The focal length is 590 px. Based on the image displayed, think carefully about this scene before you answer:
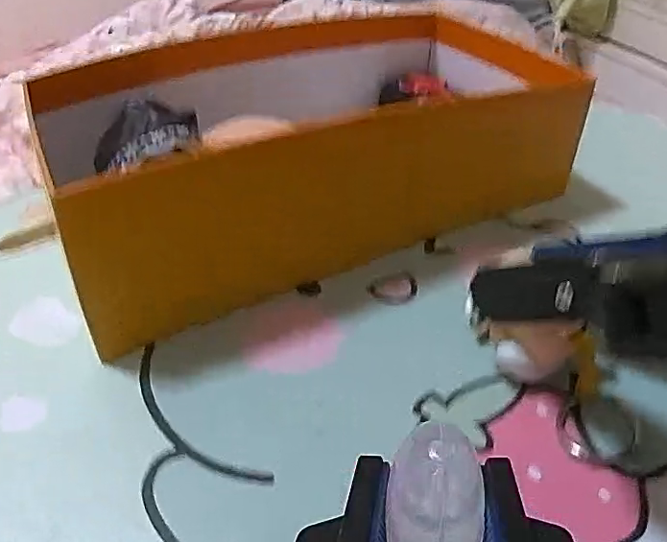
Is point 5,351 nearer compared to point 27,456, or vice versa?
point 27,456

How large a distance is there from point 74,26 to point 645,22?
124.5 cm

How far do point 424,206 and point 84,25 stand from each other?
1.347m

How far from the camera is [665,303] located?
92mm

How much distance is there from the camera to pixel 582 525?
142mm

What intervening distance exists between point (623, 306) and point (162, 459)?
130 mm

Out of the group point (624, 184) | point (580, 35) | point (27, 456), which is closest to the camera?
point (27, 456)

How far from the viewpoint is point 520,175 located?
0.856 feet

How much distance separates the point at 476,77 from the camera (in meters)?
0.318

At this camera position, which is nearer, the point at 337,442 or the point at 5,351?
the point at 337,442

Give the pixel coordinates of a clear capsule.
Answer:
[434,520]

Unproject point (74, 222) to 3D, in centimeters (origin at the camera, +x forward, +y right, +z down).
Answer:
(15.9, -7.5, -1.5)

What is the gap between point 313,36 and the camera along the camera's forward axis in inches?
11.89

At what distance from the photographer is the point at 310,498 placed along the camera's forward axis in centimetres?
15.2

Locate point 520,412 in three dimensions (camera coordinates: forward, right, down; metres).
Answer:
(0.175, 0.058, 0.044)

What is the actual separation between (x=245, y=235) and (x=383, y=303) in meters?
0.058

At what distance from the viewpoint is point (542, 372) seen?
0.589ft

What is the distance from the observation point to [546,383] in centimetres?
18.5
